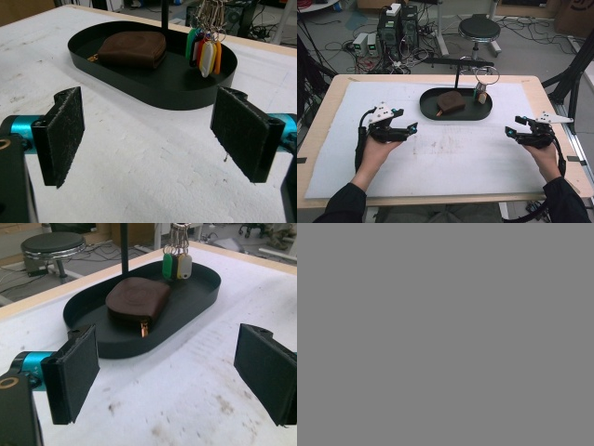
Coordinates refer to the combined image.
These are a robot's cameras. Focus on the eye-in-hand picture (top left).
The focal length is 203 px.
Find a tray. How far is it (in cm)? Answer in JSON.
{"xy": [176, 97], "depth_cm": 23.5}
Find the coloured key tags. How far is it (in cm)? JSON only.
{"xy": [204, 51], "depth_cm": 26.0}
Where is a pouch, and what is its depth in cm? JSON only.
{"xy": [134, 49], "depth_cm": 31.8}
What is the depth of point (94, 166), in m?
0.202
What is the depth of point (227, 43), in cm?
36.9
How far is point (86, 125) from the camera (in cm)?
24.5
